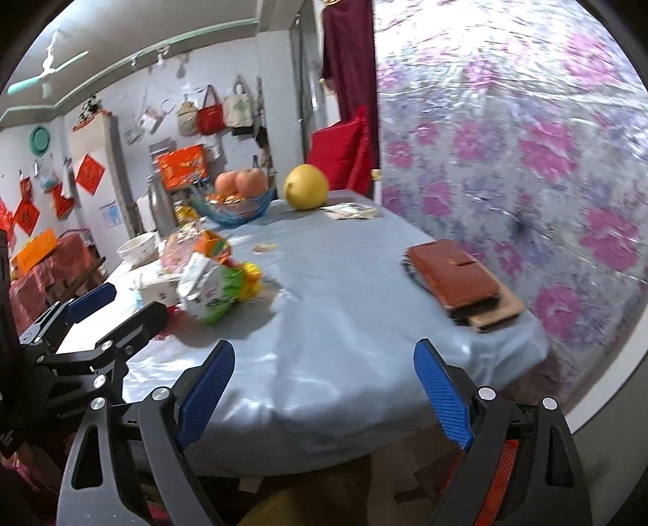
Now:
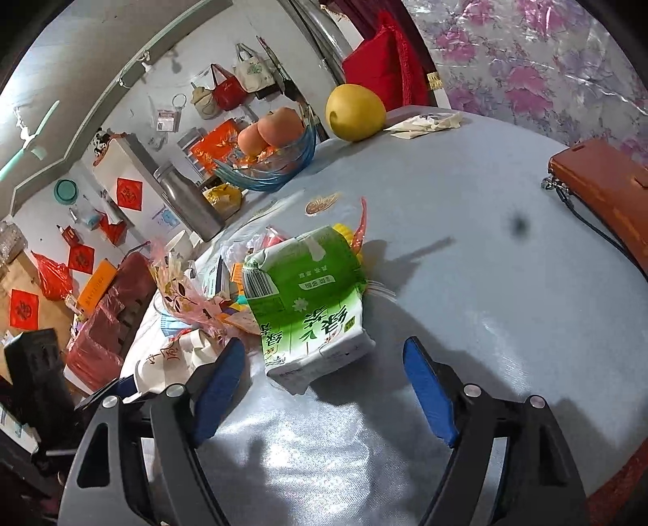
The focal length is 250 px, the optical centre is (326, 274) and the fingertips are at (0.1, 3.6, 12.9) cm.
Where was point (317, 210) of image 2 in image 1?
[262, 251]
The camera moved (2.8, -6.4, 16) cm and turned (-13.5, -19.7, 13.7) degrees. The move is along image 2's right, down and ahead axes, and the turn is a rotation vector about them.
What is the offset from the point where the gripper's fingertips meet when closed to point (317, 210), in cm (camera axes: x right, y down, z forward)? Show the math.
In image 1: (262, 251)
Lens distortion: too large to triangulate
Depth by eye ≈ 34.2 cm
Right of the camera ≈ -1.2 cm
Down from the camera ≈ -9.0 cm
Offset = (right, down, depth) - fingertips = (-1.2, -9.0, 34.2) - (0.1, 3.6, 12.9) = (-1.3, -12.6, 21.3) cm
Would the fingertips close on that exact spot? no
